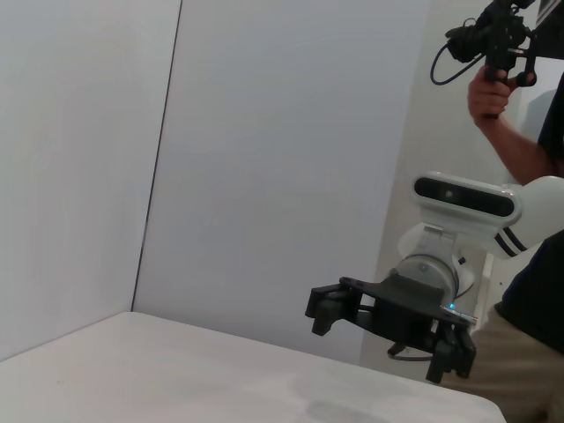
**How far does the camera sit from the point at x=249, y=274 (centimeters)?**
85.4 cm.

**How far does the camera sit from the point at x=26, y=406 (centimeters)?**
53.7 cm.

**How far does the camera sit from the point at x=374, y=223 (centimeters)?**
82.1 cm.

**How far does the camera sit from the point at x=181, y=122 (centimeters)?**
84.1 cm.

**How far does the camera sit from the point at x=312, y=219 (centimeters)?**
82.8 cm.

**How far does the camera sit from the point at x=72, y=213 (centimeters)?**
68.7 cm.

